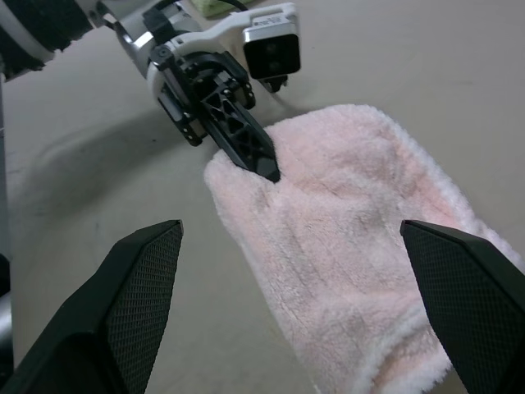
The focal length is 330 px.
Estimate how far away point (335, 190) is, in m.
0.196
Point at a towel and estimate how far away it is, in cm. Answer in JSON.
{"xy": [344, 246], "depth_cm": 17.9}
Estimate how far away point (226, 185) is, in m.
0.205
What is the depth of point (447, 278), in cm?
7.8
